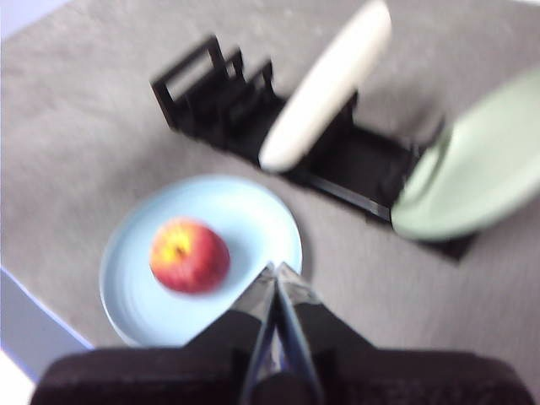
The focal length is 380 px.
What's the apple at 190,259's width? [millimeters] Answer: 73
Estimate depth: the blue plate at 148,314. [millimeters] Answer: 369
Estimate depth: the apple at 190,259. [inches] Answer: 12.9
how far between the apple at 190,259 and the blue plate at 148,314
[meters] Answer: 0.087
